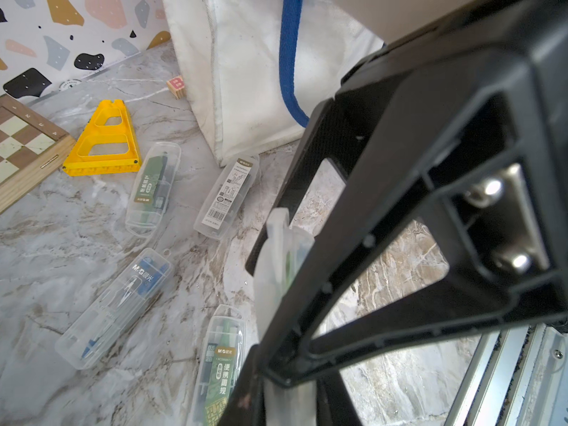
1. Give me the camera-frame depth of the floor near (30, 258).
0.296 metres.
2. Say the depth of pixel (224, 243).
Pixel (224, 243) sits about 0.322 metres away.
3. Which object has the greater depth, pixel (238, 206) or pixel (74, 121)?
Pixel (74, 121).
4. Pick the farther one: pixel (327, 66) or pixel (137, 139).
Pixel (137, 139) lies farther out.
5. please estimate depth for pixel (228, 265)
Somewhere near 0.309 metres.
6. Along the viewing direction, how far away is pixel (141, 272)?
The depth is 0.282 metres.
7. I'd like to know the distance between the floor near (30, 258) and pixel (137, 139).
Around 0.196 metres.
